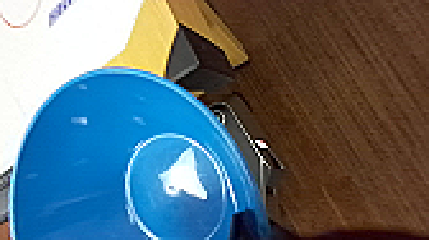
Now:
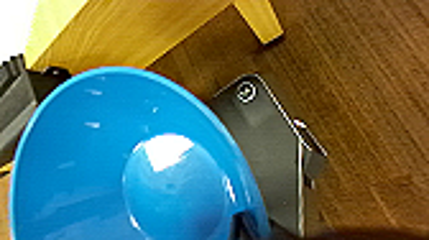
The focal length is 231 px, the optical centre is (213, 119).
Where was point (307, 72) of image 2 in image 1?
[270, 91]
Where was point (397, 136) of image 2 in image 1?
[340, 145]
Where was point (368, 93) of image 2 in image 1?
[319, 110]
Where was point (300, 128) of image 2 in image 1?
[261, 149]
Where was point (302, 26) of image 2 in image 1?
[265, 50]
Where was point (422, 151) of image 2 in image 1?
[358, 157]
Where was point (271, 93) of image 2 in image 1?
[238, 119]
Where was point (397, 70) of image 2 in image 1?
[340, 91]
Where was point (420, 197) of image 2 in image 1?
[357, 193]
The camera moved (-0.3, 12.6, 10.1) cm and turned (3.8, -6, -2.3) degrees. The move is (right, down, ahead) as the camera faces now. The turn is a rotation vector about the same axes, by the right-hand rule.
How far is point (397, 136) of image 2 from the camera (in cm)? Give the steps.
Match in image 1: (340, 145)
Lens distortion: small
Corrected for the turn = (340, 145) rotated by (-3.8, 6, 2.3) degrees = (374, 169)
Disparity in y = 169 - 136 = 33 px
Pixels from centre = 169 - 119 = 50 px
Depth = (focal length * move down - pixels from centre * move ahead) / disparity = (231 * 12.6 - 50 * 10.1) / 33 = (2910.6 - 505) / 33 = 2405.6 / 33 = 72.9 cm
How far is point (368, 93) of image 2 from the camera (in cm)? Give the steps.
Match in image 1: (319, 110)
Lens distortion: small
Corrected for the turn = (319, 110) rotated by (-3.8, 6, 2.3) degrees = (350, 130)
Disparity in y = 130 - 93 = 37 px
Pixels from centre = 130 - 119 = 11 px
Depth = (focal length * move down - pixels from centre * move ahead) / disparity = (231 * 12.6 - 11 * 10.1) / 37 = (2910.6 - 111.1) / 37 = 2799.5 / 37 = 75.7 cm
